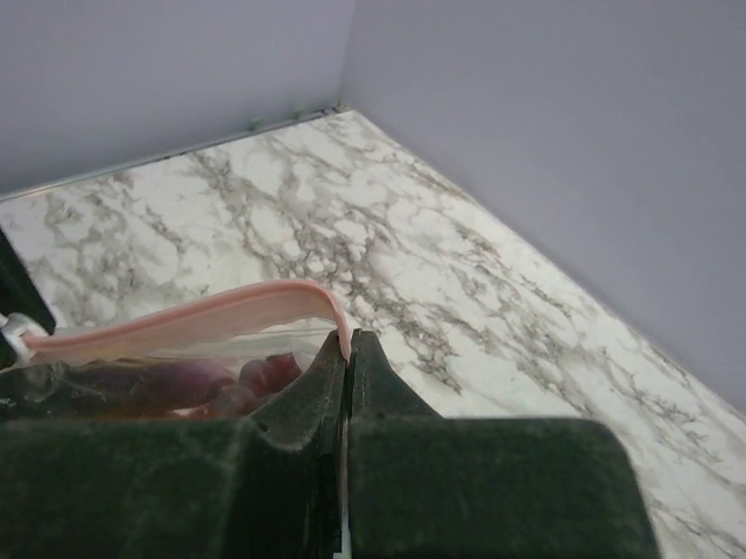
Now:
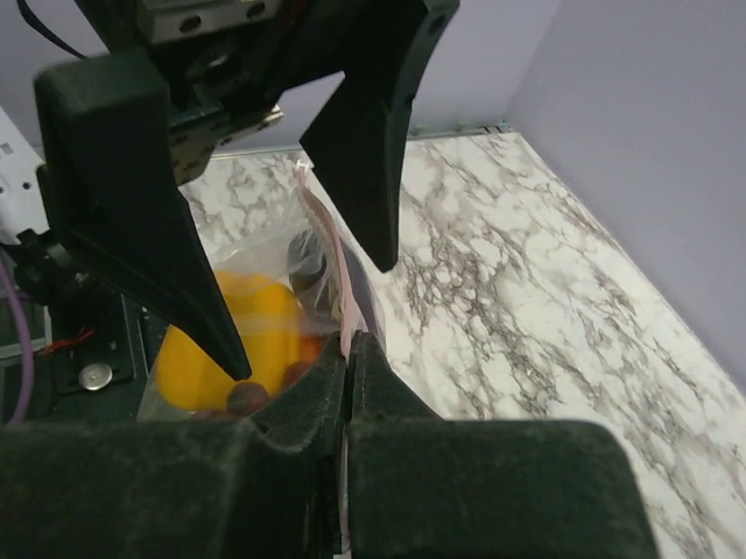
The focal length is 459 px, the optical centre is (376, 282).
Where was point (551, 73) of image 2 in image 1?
[371, 47]
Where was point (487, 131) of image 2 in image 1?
[324, 113]
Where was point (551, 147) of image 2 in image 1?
[389, 118]
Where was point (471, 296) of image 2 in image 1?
[348, 278]
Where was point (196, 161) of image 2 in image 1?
moved
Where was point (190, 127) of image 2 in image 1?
moved
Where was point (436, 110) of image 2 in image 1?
[268, 101]
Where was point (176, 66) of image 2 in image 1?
moved
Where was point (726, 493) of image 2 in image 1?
[606, 389]
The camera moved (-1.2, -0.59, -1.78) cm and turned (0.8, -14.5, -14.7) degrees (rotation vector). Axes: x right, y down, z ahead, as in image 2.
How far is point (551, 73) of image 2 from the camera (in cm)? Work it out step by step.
In image 1: (371, 47)
Lens distortion: small
Corrected for the turn = (371, 47) rotated by (-0.8, 14.5, 14.7) degrees = (550, 66)
Parallax in y = 66 - 73 = -7 px, too small to triangulate
Depth ≈ 83.9 cm
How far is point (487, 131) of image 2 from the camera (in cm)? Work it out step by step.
In image 1: (324, 113)
Lens distortion: small
Corrected for the turn = (324, 113) rotated by (-0.8, 14.5, 14.7) degrees = (484, 125)
Parallax in y = 125 - 131 = -6 px, too small to triangulate
Depth ≈ 92.6 cm
